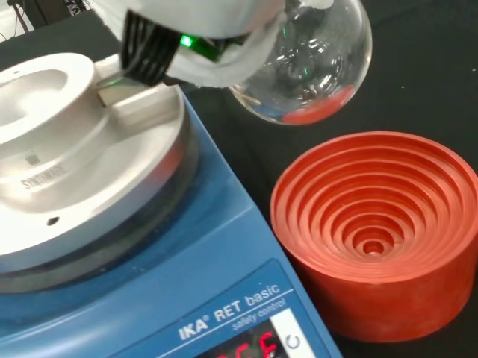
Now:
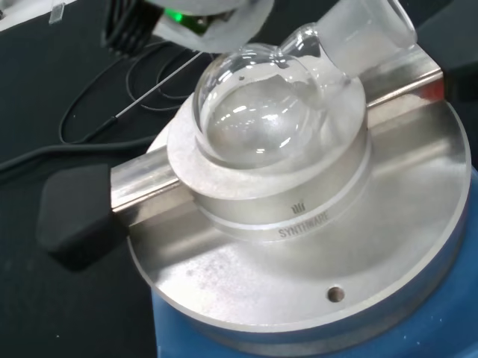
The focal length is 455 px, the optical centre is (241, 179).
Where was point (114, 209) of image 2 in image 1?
out of view
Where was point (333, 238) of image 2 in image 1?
[67, 185]
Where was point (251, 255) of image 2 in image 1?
out of view
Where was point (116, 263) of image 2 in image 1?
out of view
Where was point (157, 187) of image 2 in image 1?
out of view
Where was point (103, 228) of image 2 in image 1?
out of view
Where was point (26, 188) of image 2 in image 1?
out of view
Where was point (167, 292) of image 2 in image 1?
out of view
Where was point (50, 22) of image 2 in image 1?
out of view
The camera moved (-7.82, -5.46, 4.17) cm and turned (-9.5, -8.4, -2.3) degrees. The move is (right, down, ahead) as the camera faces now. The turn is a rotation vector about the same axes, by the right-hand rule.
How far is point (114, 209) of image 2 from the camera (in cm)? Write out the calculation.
In image 1: out of view, so can't triangulate
Depth ≈ 17.8 cm
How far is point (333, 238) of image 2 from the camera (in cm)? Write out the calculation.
In image 1: (67, 185)
Lens distortion: small
Corrected for the turn = (67, 185) rotated by (9.5, 8.4, 2.3) degrees = (140, 105)
Parallax in x = 140 − 333 = -193 px
Pixels from centre = 140 − 241 = -101 px
Depth = (focal length × move right − pixels from centre × move ahead) / parallax = (455 × (-7.82) − (-101) × 4.17) / (-193) = (-3558.1 − (-421.17)) / (-193) = -3136.93 / (-193) = 16.3 cm
